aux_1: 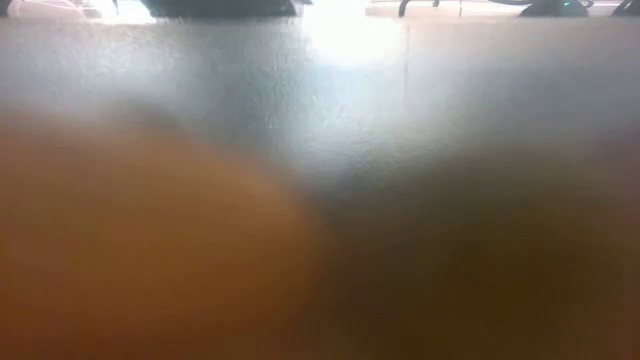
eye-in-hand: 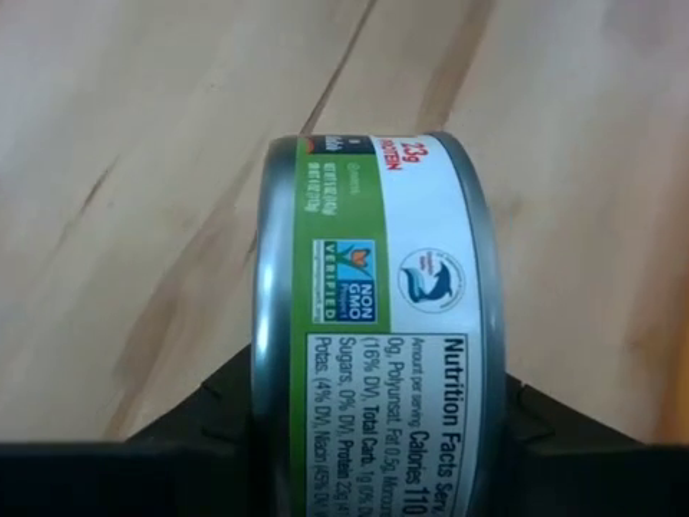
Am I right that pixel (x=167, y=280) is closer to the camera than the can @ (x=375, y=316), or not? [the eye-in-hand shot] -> No
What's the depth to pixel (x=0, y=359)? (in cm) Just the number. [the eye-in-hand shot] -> 13.0
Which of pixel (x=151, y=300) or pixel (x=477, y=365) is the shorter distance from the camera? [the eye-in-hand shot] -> pixel (x=477, y=365)
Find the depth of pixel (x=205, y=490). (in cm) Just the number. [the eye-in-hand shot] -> 4.5
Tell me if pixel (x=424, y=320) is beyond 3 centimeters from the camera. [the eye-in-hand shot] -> Yes
